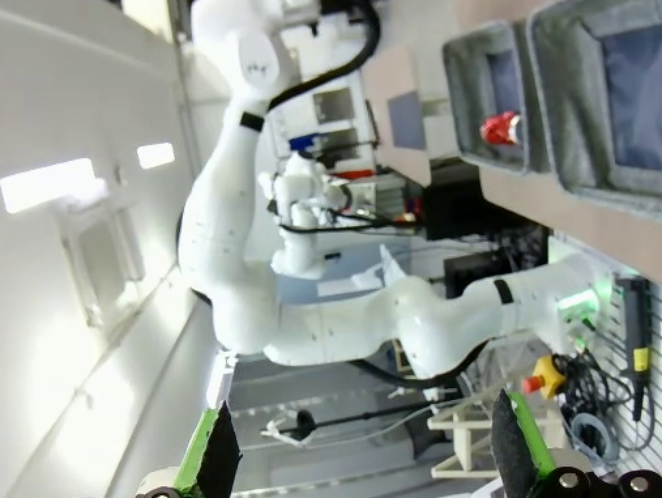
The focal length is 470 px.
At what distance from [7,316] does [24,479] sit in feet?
2.350

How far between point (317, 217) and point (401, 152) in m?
0.600

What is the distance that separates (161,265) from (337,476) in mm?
2314

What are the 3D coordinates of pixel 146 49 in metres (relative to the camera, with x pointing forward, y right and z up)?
(4.559, -1.957, 2.161)

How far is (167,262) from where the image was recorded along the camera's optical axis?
4.080 m

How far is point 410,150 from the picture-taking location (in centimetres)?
208.2

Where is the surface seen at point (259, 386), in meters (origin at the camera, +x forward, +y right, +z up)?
(4.840, -0.759, -1.431)

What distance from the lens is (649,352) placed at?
2.183 feet

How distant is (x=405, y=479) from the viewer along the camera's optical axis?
3484 mm

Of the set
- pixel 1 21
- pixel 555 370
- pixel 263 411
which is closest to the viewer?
pixel 555 370

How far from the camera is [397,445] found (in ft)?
12.739

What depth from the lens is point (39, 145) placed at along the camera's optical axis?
7.615 feet

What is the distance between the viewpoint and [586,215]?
23.71 inches

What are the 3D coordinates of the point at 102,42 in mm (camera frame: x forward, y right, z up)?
(3365, -1862, 1720)

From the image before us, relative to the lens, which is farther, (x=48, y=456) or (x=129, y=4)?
(x=129, y=4)

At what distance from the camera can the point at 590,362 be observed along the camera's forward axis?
2.651 ft

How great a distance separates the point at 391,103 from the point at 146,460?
2.576 metres

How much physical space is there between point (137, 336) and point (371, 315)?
2743 millimetres

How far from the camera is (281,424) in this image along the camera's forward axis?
6.918ft

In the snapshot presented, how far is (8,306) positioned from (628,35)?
2.303 meters

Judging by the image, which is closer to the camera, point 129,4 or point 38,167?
point 38,167

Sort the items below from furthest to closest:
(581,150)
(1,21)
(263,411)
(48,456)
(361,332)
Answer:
(263,411), (1,21), (48,456), (361,332), (581,150)

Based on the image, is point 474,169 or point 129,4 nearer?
point 474,169
